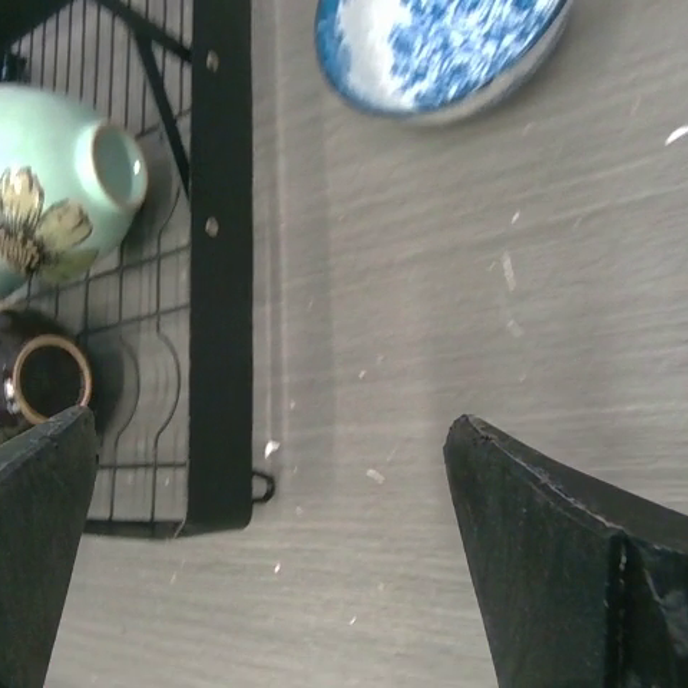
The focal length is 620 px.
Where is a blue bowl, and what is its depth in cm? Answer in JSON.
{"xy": [422, 58], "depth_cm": 30.1}
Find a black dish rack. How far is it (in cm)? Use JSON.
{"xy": [156, 311], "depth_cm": 39.4}
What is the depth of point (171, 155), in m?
0.417
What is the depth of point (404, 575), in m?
0.285
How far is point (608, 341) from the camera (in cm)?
24.8
